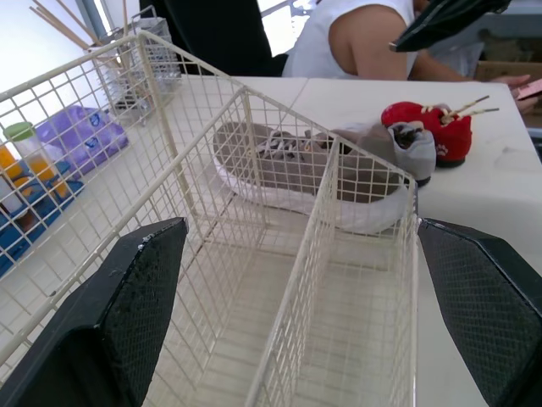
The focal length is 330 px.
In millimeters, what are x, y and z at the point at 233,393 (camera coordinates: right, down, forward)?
(-29, 153, 267)

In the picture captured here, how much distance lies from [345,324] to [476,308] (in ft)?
0.802

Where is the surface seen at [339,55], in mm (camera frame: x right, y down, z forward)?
(167, -353, 775)

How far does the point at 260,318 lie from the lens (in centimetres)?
31.5

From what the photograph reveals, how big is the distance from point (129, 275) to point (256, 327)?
0.870 ft

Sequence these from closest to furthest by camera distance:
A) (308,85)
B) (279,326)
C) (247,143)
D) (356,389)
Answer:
1. (279,326)
2. (356,389)
3. (247,143)
4. (308,85)

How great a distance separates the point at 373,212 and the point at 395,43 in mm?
184

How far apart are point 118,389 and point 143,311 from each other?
0.048 feet

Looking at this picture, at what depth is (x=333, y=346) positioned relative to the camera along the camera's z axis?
286 mm

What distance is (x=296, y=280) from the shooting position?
0.573ft

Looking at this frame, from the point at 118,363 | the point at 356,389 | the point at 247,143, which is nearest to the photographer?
the point at 118,363

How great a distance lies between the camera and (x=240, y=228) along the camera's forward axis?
39.3 cm

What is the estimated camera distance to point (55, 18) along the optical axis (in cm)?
51.3

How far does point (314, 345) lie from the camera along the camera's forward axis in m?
0.288

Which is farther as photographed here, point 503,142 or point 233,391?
point 503,142

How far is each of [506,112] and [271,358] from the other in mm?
587

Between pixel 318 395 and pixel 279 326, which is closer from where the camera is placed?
pixel 279 326

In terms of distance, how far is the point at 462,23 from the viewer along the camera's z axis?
0.650 ft

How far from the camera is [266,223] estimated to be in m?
0.401

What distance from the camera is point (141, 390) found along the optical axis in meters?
0.068

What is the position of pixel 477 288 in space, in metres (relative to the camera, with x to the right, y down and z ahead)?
(0.046, 0.018, 0.072)

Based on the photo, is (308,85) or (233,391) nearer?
(233,391)
